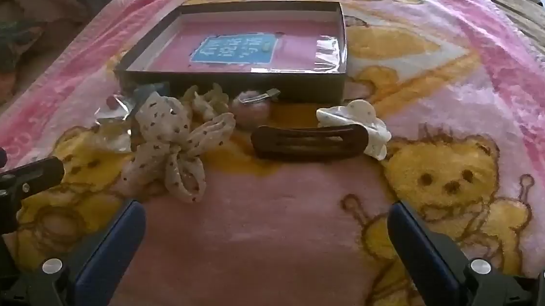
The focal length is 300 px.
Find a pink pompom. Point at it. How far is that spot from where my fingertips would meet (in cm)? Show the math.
Where the fingertips would meet: pixel (269, 202), depth ≈ 12.9 cm
Pink pompom: pixel (252, 115), depth ≈ 29.6 cm
Ahead = object depth − fingertip depth = 29.6 − 12.9 = 16.7 cm
Right of the fingertips ≈ -1.6 cm
Down from the fingertips ≈ -4.1 cm
Distance = √(ahead² + right² + down²) = √(16.7² + (-1.6)² + (-4.1)²) = 17.3 cm
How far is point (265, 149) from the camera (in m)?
0.272
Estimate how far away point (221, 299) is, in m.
0.197
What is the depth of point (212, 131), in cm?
27.4
